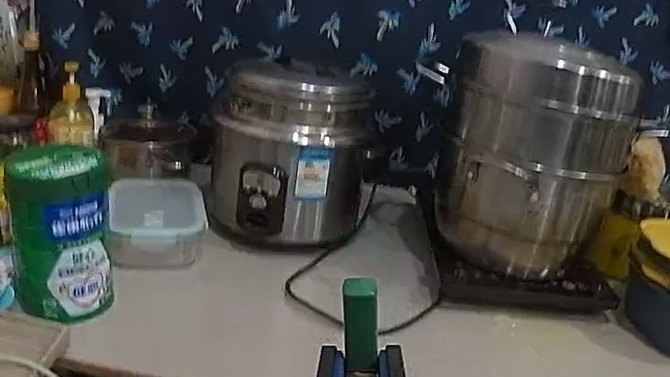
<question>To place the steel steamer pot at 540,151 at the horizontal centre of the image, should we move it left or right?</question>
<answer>Left.</answer>
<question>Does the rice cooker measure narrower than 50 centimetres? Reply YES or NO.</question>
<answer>YES.</answer>
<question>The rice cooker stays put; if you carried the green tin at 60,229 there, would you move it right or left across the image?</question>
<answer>Right.</answer>
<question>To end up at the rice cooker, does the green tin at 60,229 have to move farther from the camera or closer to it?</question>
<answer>Farther.</answer>
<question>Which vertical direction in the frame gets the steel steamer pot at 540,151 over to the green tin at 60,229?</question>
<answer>Down.</answer>
